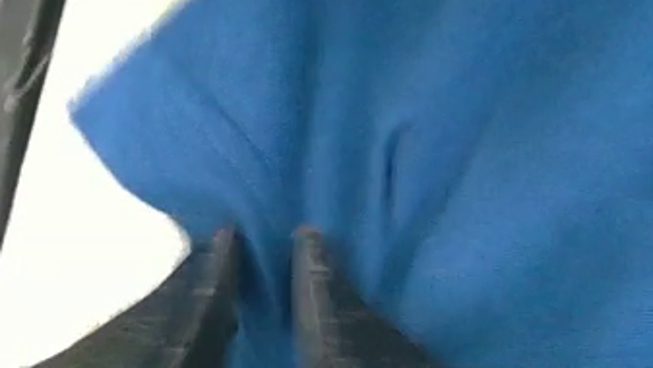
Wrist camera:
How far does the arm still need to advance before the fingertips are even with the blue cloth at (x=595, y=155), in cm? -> 2.5 cm or so.
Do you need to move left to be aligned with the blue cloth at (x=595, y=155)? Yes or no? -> No
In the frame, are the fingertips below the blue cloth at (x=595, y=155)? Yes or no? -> Yes.
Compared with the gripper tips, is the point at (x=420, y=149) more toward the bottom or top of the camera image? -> The point at (x=420, y=149) is closer to the top edge than the gripper tips.
